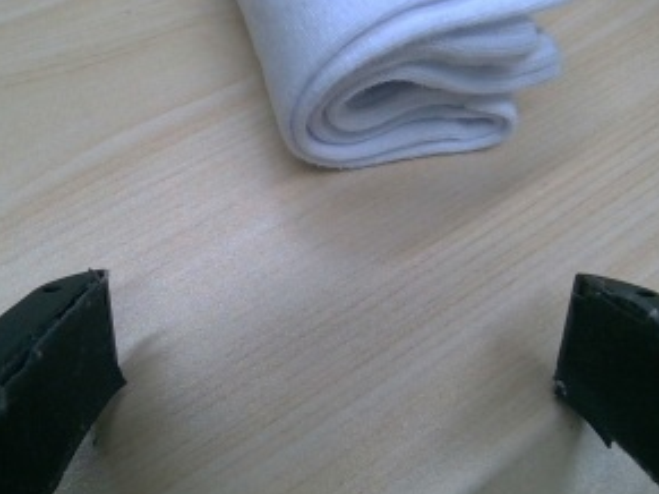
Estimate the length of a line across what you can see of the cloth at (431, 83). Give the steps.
Physical size ~ 5.9 cm
Opposite edges: (266, 83), (531, 83)
Size in the image = 531 - 266 = 265 px
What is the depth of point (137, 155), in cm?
12.5
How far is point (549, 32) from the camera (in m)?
0.144
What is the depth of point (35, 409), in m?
0.066
